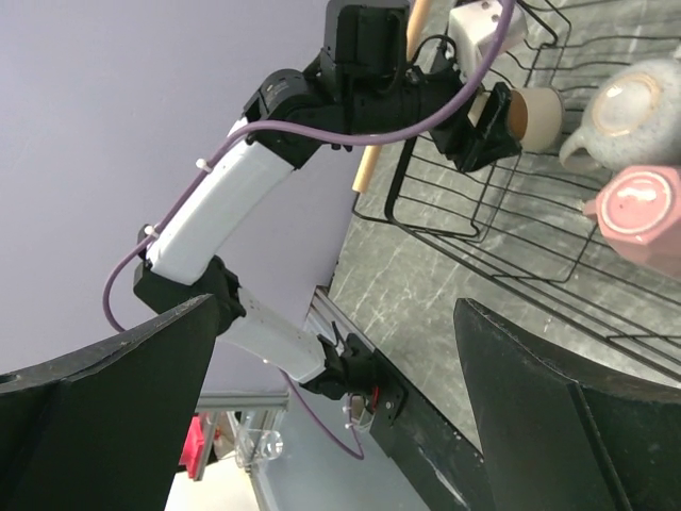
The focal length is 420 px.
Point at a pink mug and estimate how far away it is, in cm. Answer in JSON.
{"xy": [636, 208], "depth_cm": 30.1}
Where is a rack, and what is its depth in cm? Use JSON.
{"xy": [507, 220], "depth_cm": 56.2}
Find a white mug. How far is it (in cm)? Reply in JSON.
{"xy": [630, 127], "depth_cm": 34.0}
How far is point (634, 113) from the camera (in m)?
0.338
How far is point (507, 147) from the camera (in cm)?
44.8
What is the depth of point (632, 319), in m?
0.413
